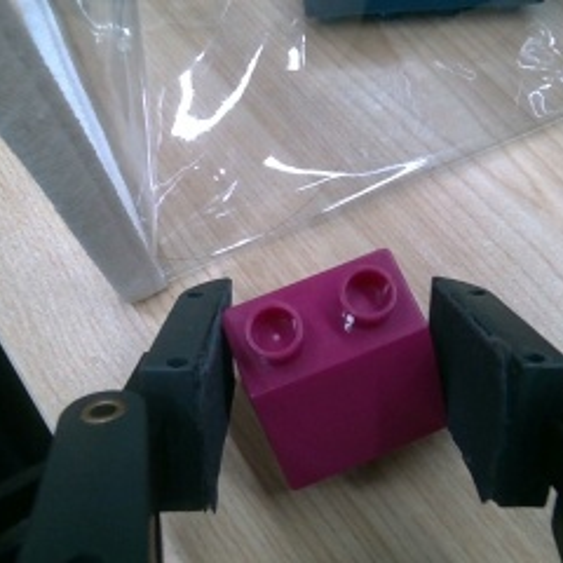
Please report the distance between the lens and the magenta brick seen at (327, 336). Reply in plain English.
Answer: Close to 0.08 metres.
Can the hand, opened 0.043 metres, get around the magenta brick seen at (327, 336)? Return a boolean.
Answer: true
